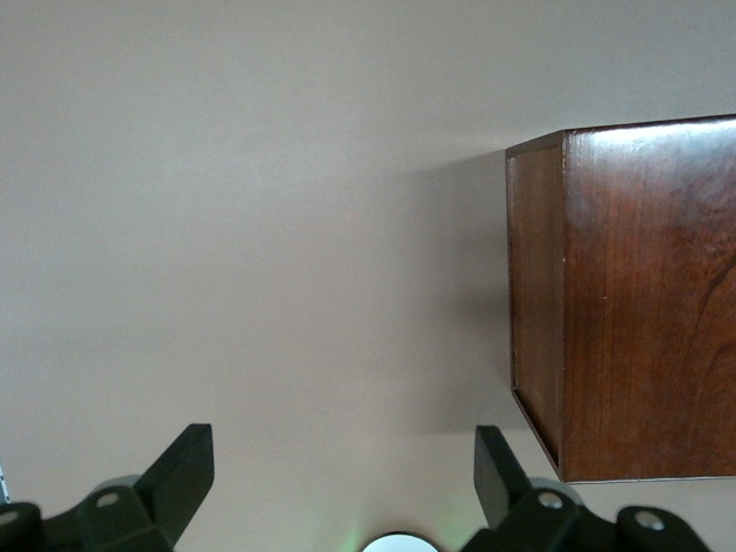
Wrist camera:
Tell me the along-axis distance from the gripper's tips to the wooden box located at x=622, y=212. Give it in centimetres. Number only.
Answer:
23.5
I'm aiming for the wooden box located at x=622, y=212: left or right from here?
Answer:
right
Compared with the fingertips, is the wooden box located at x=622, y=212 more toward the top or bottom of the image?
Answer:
top
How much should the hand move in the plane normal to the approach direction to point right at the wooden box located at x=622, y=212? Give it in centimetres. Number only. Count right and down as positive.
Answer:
23.1, -10.3
